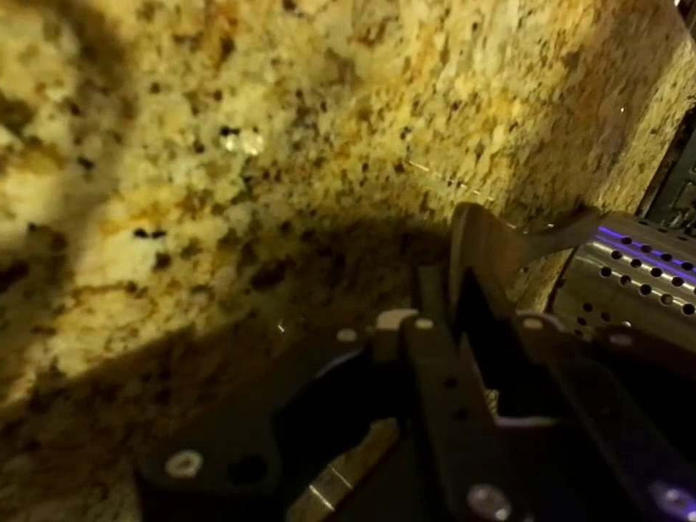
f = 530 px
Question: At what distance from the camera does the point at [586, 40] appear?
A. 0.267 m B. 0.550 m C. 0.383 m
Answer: A

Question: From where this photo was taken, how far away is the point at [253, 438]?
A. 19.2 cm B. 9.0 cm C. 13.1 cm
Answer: B

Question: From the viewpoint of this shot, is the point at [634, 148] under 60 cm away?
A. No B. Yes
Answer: B

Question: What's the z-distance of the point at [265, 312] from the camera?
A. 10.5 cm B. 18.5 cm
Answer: B

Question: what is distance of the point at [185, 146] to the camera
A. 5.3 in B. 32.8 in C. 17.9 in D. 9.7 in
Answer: A

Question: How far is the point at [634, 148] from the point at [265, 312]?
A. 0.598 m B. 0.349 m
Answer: B

